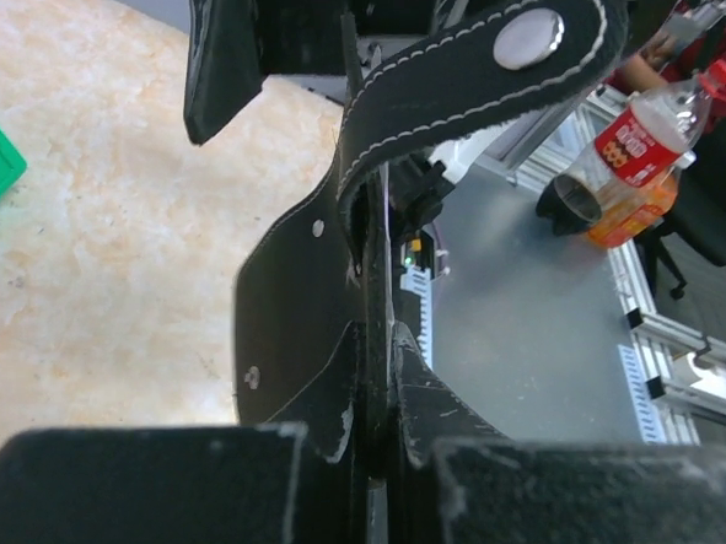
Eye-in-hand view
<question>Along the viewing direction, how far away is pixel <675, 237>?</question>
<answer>10 ft</answer>
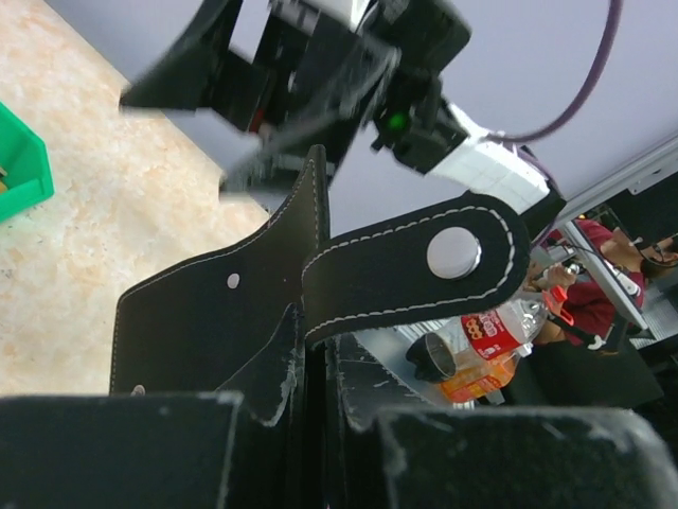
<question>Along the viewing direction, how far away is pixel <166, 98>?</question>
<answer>1 ft</answer>
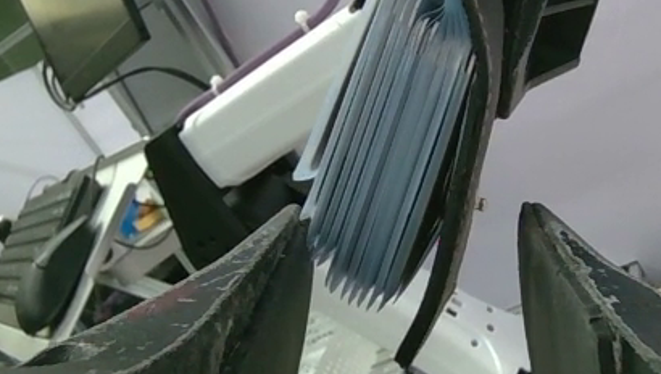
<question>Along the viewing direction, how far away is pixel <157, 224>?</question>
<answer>2 ft</answer>
